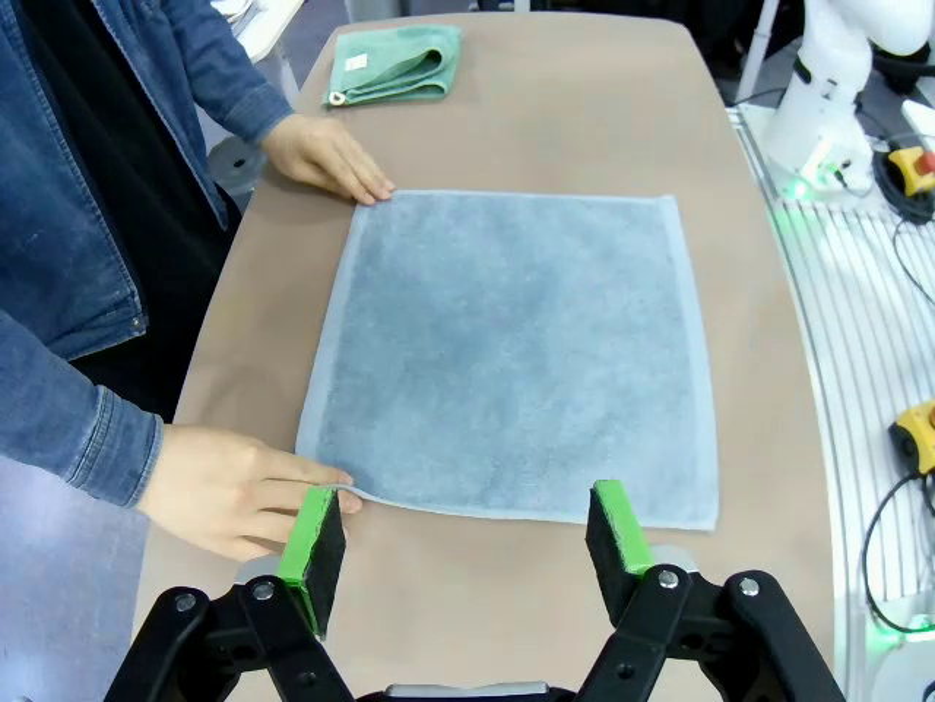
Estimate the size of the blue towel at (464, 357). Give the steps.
True size ≈ 35.3 cm
Edge pixels: (315, 353), (707, 364)
Size in the image = √((707 - 315)² + (364 - 353)²) = 392 px
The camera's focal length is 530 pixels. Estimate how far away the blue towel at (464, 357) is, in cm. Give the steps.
Depth = focal length × true size / size in the image = 530 × 35.3 / 392 = 47.7 cm
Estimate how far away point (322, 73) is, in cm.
70.6
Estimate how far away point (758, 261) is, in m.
0.48
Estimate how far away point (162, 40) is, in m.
0.40
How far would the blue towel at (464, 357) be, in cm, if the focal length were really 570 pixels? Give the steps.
Depth = focal length × true size / size in the image = 570 × 35.3 / 392 = 51.3 cm
